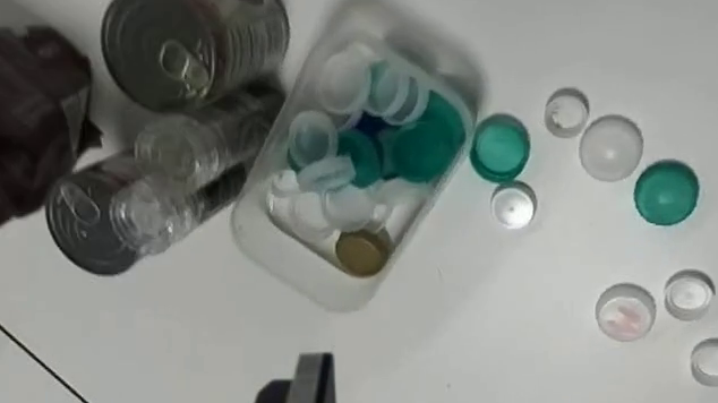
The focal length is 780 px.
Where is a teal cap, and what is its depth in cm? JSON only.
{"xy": [666, 188], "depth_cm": 49.6}
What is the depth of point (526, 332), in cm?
57.7
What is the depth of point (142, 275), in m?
0.665
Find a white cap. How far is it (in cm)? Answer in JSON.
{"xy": [626, 301], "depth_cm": 54.1}
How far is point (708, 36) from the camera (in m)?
0.463
